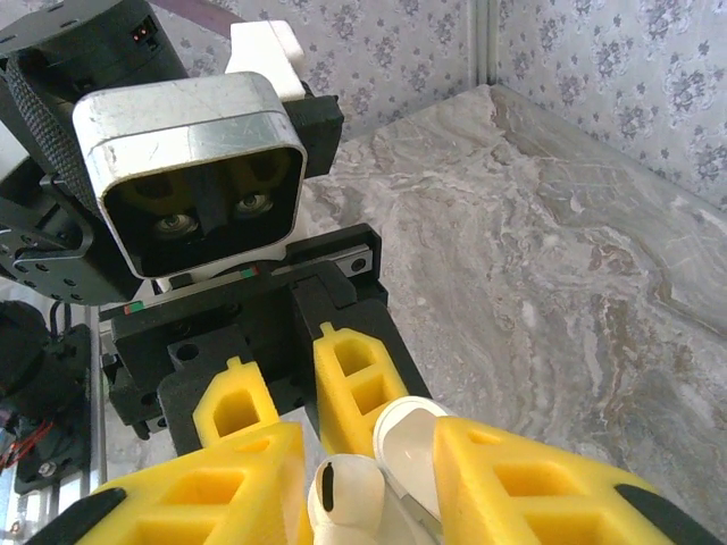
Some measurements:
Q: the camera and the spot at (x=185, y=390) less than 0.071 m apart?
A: no
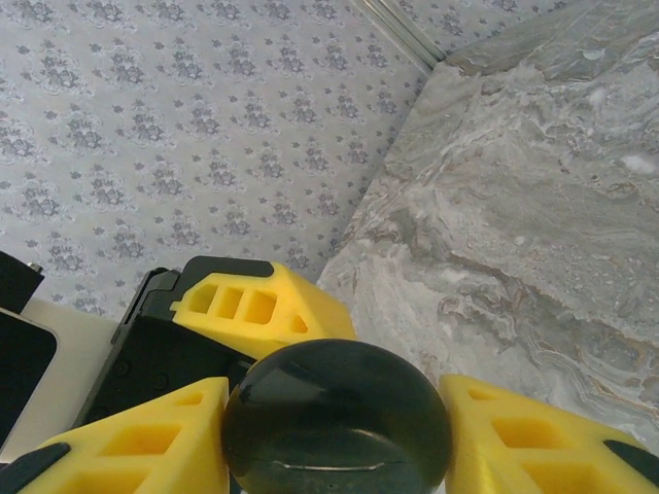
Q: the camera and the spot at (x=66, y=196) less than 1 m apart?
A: yes
